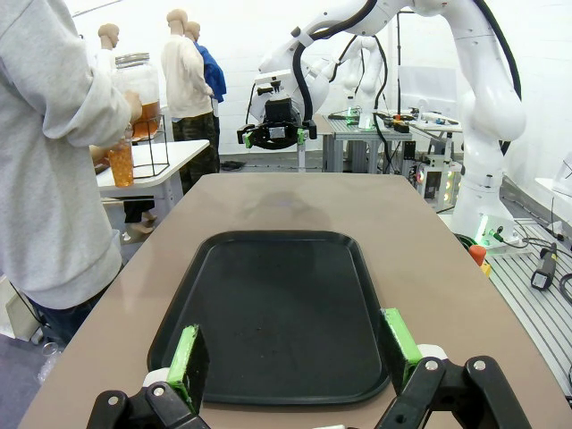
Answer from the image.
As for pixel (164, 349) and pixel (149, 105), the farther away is pixel (149, 105).
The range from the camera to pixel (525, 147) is 109.9 inches.
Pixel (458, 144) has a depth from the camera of 126.6 inches.
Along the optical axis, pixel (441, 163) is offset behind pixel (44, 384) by 90.4 inches.
